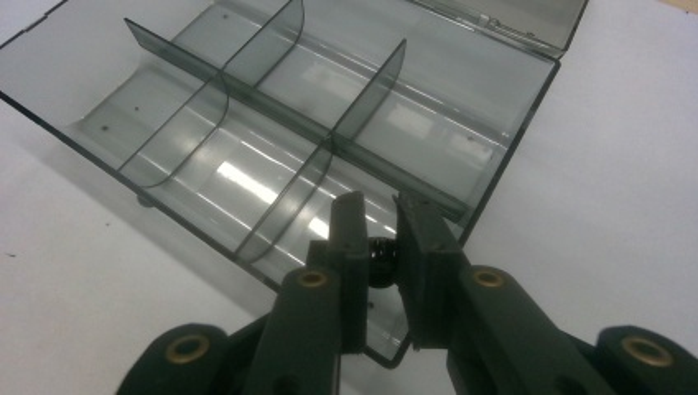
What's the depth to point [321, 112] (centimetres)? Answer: About 17.3 centimetres.
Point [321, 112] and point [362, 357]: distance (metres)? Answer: About 0.110 metres.
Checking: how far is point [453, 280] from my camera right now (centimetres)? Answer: About 7.4 centimetres.
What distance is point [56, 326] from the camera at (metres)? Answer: About 0.138 metres.
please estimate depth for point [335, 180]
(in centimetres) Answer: About 15.8 centimetres.
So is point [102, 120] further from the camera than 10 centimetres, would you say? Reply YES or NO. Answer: YES.
